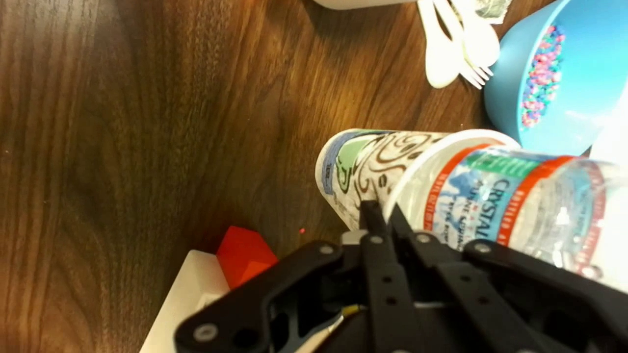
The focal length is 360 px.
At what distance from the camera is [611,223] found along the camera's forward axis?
0.114 meters

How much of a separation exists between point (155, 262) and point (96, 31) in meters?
0.171

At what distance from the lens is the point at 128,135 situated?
9.78 inches

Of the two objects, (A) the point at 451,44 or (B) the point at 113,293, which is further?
(A) the point at 451,44

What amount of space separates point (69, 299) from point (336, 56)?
278 millimetres

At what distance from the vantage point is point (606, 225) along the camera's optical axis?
0.115m

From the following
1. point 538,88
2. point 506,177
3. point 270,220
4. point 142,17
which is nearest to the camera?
point 506,177

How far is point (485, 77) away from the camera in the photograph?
36.7cm

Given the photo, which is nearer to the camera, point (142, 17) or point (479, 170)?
point (479, 170)

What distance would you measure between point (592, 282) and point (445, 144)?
3.01 inches

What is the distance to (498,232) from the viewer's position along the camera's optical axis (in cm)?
12.9

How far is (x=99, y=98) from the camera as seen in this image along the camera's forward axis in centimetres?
23.4

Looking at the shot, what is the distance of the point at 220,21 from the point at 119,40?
0.213 ft

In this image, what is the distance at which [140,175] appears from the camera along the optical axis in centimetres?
26.1

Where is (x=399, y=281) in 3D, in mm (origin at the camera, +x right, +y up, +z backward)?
(22, -27, -96)

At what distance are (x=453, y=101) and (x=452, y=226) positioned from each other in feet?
0.876

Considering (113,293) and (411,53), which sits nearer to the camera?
(113,293)

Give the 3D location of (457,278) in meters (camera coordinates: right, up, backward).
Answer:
(0.038, -0.027, -0.097)

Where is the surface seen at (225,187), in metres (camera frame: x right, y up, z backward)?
(-0.075, -0.006, -0.294)

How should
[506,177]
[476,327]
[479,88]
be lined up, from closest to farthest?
[476,327] → [506,177] → [479,88]

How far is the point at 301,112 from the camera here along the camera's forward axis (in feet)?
0.992

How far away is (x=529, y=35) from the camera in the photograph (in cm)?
32.4

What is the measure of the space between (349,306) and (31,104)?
0.739 ft
